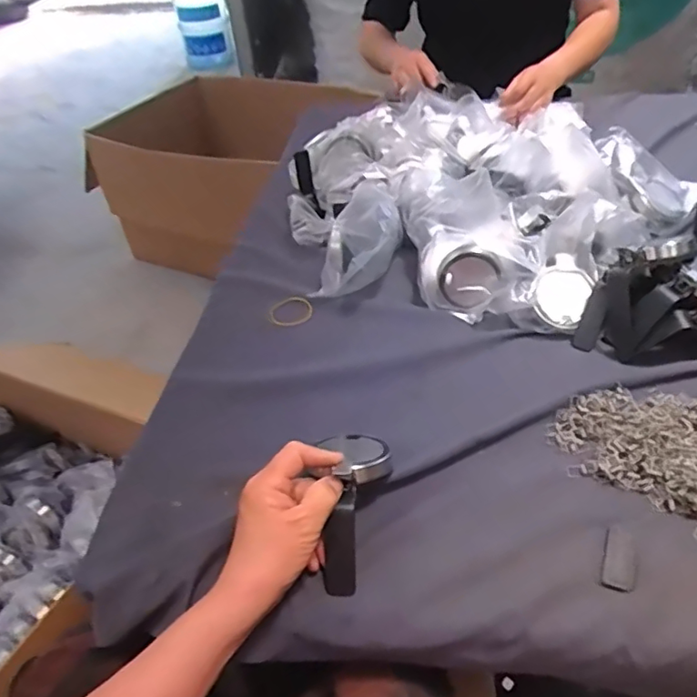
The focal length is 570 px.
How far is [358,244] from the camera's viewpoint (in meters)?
0.628

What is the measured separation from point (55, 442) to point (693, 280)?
855 mm

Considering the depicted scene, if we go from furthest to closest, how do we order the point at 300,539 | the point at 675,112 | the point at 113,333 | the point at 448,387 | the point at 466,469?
the point at 113,333, the point at 675,112, the point at 448,387, the point at 466,469, the point at 300,539

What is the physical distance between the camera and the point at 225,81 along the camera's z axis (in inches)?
54.80

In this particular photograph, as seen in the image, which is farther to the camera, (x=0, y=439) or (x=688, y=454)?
(x=0, y=439)

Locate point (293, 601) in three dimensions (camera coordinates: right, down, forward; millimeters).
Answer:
(-41, 187, 422)

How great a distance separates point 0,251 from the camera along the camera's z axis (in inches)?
59.43

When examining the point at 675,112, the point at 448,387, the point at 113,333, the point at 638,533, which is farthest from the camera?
the point at 113,333

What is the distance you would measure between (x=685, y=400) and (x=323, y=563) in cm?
35.1

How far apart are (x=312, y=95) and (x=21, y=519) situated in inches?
47.59

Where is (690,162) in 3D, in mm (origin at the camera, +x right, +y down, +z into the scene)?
(496, -270, 826)

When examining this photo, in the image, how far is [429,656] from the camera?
1.391 feet

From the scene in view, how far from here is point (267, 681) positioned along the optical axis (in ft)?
2.575

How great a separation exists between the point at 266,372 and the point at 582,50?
34.56 inches

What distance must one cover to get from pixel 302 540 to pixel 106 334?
1.098 m

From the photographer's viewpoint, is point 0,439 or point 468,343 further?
point 0,439

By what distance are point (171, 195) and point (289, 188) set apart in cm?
69.9

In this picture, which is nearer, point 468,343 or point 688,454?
point 688,454

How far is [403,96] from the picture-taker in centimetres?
96.7

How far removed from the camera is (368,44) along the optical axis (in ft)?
3.642

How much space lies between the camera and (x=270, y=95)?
57.94 inches

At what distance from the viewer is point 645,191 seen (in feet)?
2.383

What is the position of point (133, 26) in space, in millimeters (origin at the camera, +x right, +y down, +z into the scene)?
(-911, -1362, 2408)
